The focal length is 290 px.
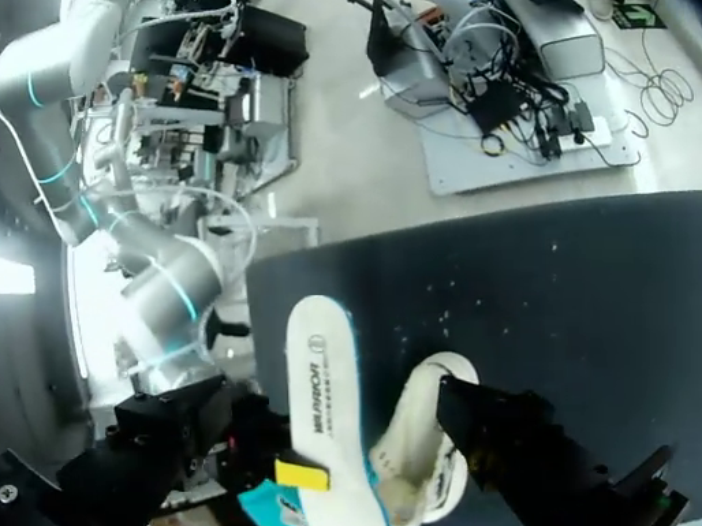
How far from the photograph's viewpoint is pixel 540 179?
2.531 ft

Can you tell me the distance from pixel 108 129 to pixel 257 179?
118.8 centimetres

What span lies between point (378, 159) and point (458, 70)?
24.28 inches

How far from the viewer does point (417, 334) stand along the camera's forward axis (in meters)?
0.350

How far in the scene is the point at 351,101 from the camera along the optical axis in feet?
4.584

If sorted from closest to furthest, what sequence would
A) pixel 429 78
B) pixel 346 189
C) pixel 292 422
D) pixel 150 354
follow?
pixel 292 422 < pixel 150 354 < pixel 429 78 < pixel 346 189

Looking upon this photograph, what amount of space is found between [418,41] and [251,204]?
73.47 inches

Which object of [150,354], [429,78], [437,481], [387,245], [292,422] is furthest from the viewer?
[429,78]

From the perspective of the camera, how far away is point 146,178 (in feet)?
9.755

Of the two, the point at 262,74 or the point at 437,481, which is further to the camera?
the point at 262,74

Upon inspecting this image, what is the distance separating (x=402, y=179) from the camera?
1201 mm

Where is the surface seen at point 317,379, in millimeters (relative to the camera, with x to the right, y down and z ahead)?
(-21, 76, 177)

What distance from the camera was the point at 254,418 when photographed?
0.777 ft

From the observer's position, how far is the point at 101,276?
3260 millimetres

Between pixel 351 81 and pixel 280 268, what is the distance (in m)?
1.313

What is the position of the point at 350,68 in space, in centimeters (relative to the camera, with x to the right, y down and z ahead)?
(1.5, -111.6, 138.8)

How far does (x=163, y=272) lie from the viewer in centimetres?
31.1

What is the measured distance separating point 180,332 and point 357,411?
0.886 ft

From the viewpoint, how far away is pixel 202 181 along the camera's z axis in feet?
9.000

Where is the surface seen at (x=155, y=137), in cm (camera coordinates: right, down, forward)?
(-256.7, -174.3, 293.8)

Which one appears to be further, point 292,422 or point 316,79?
point 316,79

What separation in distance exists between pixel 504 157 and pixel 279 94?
5.137 ft

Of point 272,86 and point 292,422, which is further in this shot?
point 272,86
